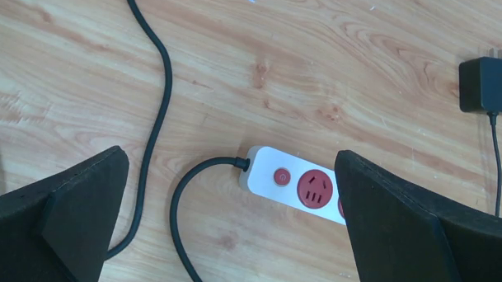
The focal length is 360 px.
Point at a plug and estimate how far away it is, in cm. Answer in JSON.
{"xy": [490, 75], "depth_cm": 40.2}
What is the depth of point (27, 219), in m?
0.077
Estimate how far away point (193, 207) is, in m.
0.339
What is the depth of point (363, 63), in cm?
39.9
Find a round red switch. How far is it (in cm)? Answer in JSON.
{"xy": [282, 176], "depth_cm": 33.1}
